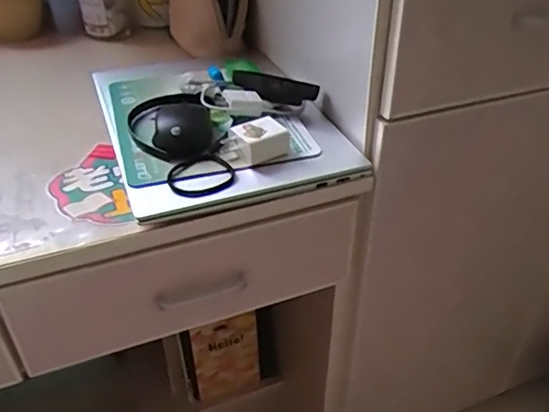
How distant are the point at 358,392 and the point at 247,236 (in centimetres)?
38.1

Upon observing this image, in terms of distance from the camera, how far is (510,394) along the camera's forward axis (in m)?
1.06

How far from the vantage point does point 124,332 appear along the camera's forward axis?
0.58m

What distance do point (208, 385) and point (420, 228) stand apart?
1.818ft

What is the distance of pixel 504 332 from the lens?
36.19 inches

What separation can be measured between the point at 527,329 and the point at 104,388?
832 millimetres

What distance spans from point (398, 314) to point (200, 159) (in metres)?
0.39

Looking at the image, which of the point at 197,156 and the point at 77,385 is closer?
the point at 197,156

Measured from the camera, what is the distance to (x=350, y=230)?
0.64m

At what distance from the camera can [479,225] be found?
76.1 cm

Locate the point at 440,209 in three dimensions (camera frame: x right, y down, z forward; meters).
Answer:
(0.226, 0.004, 0.722)

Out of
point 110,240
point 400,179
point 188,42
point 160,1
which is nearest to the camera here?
point 110,240

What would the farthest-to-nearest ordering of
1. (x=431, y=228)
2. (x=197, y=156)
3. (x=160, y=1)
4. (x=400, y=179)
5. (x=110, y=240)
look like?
(x=160, y=1)
(x=431, y=228)
(x=400, y=179)
(x=197, y=156)
(x=110, y=240)

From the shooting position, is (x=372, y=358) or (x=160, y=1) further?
(x=160, y=1)

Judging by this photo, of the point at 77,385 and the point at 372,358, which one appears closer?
the point at 372,358

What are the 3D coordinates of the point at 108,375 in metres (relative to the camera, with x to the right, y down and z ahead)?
(-0.336, 0.343, 1.099)

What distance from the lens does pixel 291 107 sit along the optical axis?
0.65 metres

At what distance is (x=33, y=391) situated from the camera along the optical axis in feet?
3.52

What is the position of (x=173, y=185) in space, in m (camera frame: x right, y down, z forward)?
(-0.101, -0.021, 0.540)

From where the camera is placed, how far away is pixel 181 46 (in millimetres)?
905

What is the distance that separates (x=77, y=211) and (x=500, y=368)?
2.760 ft

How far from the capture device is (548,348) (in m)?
1.03

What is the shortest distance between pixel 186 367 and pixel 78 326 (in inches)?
19.41
